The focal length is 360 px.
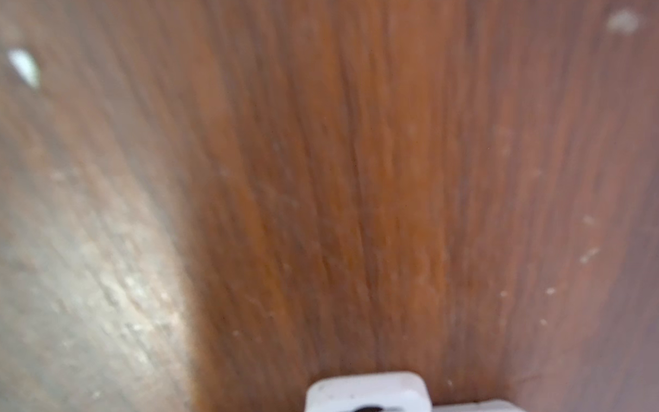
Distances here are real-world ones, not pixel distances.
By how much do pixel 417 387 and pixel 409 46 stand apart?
2.27 inches

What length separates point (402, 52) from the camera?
4.8 cm

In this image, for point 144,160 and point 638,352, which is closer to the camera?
point 144,160

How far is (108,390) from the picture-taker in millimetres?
75

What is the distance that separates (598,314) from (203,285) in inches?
3.05

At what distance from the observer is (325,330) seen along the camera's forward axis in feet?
0.224

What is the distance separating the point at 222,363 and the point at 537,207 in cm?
6.5

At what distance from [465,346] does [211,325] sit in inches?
1.99

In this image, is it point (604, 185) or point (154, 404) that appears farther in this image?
point (154, 404)

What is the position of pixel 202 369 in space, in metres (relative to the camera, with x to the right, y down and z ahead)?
(-0.025, 0.031, 0.073)

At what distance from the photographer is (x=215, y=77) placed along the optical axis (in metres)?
0.049

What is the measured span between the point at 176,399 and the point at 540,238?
0.259 feet

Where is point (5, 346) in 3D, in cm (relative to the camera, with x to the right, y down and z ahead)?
(-5.8, 2.4, 6.9)

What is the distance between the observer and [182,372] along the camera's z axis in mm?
73

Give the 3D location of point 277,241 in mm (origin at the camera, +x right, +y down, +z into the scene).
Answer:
(-8, 6, 59)

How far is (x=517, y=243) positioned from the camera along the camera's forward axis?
61mm

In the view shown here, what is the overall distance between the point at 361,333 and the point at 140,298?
1.55 inches

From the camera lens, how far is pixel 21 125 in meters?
0.051

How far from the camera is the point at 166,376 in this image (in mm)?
74

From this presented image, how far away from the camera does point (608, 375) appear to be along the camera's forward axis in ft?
0.258

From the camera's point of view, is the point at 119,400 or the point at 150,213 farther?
the point at 119,400
